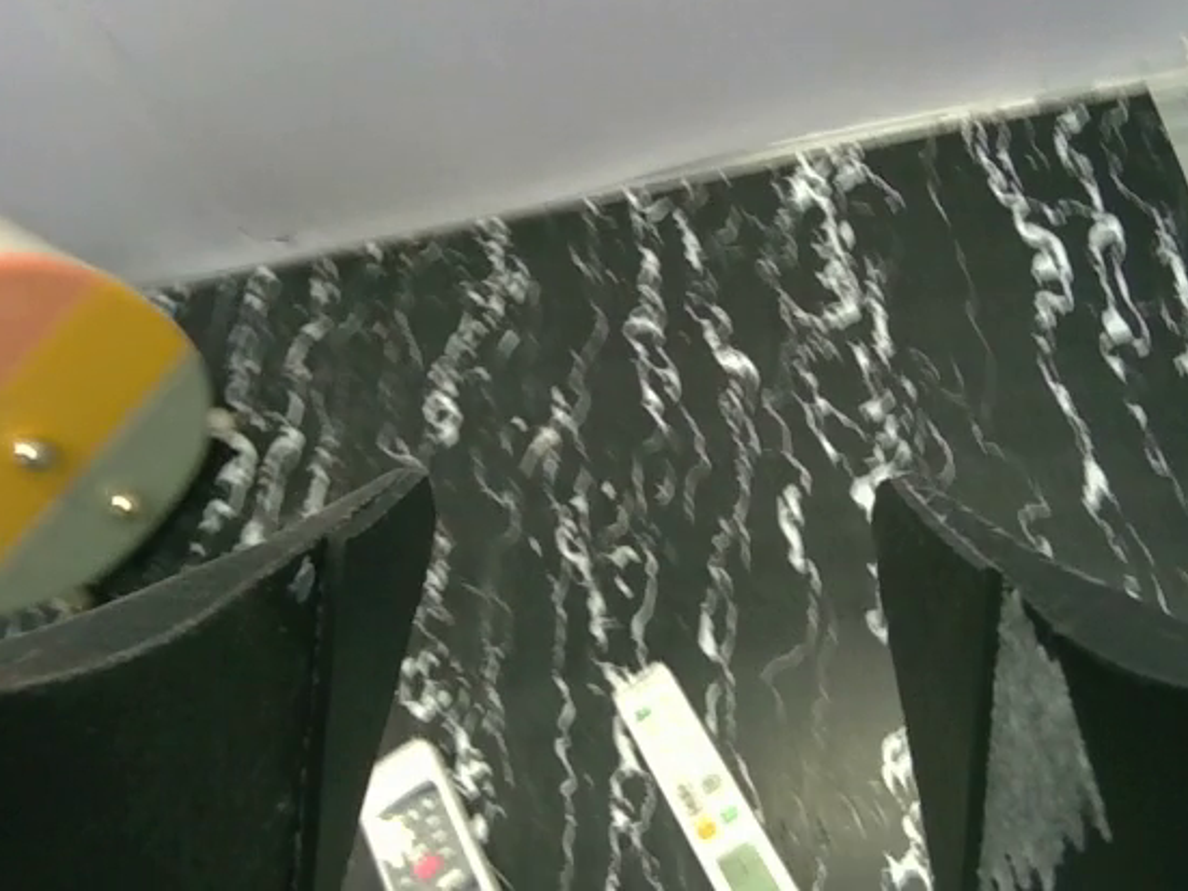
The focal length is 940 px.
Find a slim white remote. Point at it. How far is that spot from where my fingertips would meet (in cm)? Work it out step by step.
Where the fingertips would meet: at (646, 493), depth ≈ 14.9 cm
Slim white remote: at (695, 794), depth ≈ 49.3 cm
Ahead = object depth - fingertip depth = 49.3 - 14.9 = 34.4 cm
Right of the fingertips ≈ 0.8 cm
Down from the fingertips ≈ 20.0 cm
Total distance = √(ahead² + right² + down²) = √(34.4² + 0.8² + 20.0²) = 39.8 cm
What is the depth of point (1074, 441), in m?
0.558
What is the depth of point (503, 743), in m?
0.552
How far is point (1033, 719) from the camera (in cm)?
8.2
